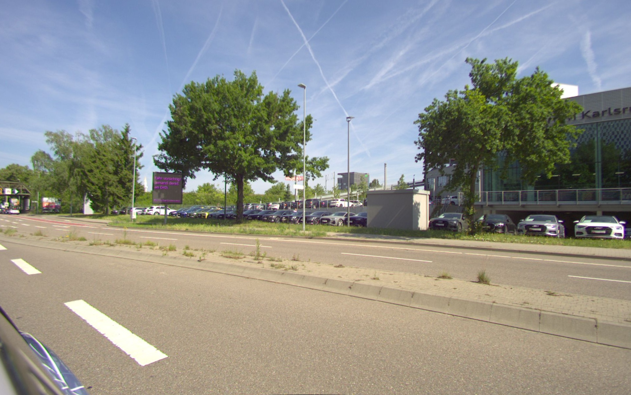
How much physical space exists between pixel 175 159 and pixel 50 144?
61.4m

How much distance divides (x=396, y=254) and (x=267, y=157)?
79.1 ft

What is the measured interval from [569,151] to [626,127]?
3284 inches

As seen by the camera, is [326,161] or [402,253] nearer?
[402,253]

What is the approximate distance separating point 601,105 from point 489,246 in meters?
24.0

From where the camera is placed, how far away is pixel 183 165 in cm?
3077

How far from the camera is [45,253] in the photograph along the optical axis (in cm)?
1023

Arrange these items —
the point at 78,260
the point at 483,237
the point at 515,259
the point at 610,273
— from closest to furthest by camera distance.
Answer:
the point at 610,273 → the point at 78,260 → the point at 515,259 → the point at 483,237

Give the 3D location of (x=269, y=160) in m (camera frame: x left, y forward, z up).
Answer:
(4.13, 32.89, 3.54)

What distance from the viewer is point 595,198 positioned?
28.0 metres

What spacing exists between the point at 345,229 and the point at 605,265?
1448cm

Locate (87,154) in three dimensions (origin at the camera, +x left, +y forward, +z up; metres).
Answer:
(36.12, 53.22, 6.61)

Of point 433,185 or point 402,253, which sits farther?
point 433,185

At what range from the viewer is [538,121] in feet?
49.6

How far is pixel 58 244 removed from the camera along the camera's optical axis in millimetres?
11488

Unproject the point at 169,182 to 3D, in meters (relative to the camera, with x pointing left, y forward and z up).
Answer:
(12.44, 28.94, 1.19)

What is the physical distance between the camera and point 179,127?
83.3ft

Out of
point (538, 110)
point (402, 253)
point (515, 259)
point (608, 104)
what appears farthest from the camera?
point (608, 104)

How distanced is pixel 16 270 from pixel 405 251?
11181mm

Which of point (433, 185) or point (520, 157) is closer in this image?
point (520, 157)

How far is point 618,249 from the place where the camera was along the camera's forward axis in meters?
12.3

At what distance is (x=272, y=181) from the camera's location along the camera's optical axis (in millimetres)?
30304

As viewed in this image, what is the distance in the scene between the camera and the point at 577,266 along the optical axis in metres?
9.11
